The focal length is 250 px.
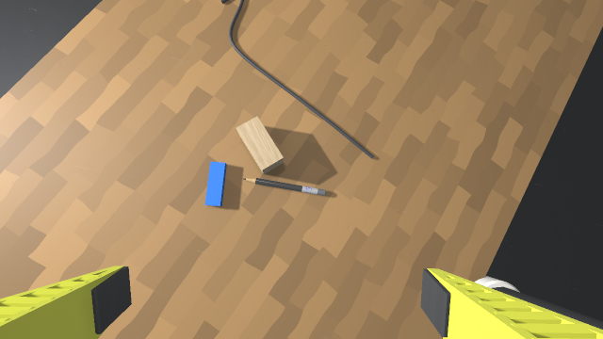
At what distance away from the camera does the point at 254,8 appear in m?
0.44

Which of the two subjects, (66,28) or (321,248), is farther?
(66,28)

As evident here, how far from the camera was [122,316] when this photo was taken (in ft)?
1.11

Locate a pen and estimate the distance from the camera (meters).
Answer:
(286, 185), 0.380 meters

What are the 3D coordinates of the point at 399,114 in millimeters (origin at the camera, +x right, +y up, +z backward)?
(169, 95, -428)

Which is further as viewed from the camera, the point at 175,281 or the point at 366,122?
the point at 366,122

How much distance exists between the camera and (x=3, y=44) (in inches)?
46.60

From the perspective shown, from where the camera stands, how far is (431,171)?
16.38 inches

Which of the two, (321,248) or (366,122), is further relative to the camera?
(366,122)

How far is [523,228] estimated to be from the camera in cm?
127.1

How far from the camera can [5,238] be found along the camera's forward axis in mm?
343

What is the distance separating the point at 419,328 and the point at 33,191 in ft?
1.96

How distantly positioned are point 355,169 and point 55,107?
0.47m

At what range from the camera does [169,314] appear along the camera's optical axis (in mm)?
346

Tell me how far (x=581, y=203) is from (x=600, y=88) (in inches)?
28.49

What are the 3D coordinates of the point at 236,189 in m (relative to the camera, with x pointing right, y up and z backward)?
(-0.099, -0.031, -0.382)

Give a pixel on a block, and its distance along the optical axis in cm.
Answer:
(260,145), 35.6 cm

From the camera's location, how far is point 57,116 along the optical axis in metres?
0.38

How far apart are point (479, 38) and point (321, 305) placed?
21.71 inches
